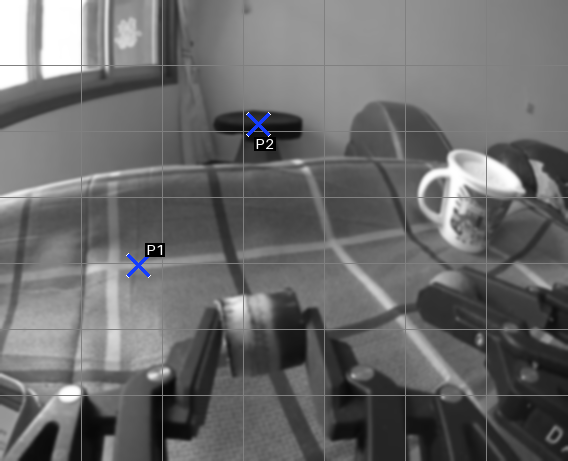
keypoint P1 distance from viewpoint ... 23cm
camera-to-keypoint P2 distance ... 181cm
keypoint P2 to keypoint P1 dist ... 173cm
